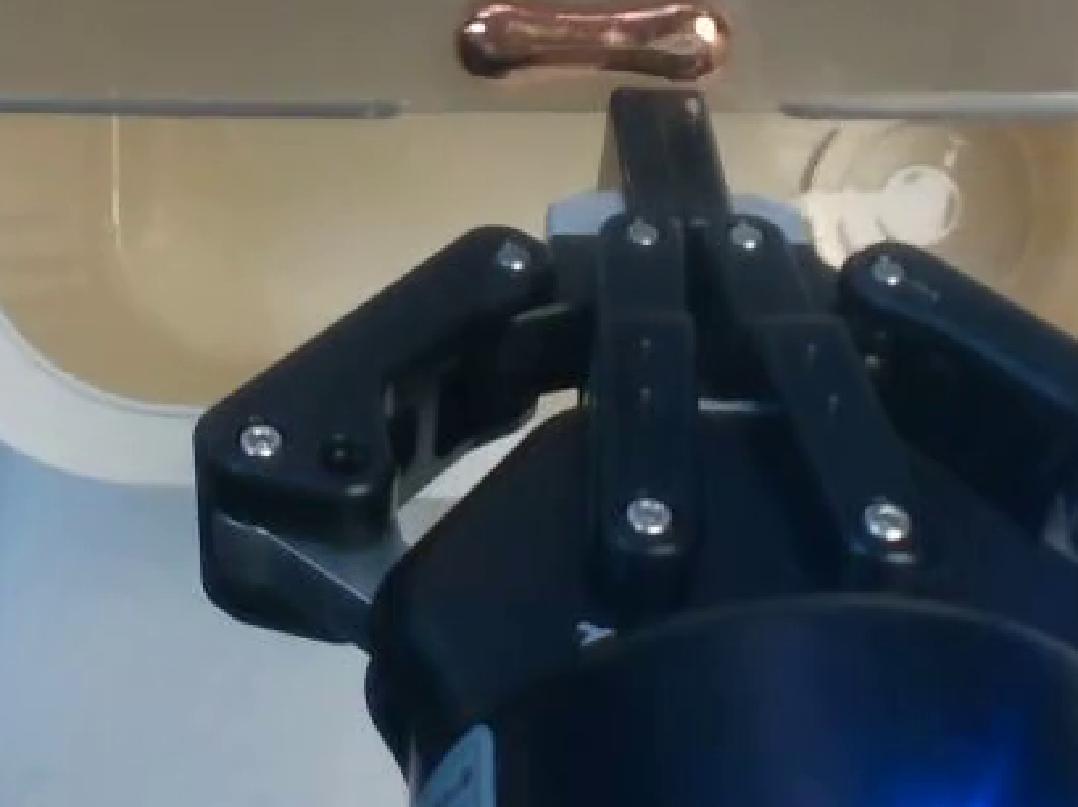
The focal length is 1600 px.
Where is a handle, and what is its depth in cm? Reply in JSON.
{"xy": [594, 38], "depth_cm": 26.0}
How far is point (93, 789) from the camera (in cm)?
55.2
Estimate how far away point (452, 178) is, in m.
0.52
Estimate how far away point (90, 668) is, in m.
0.55
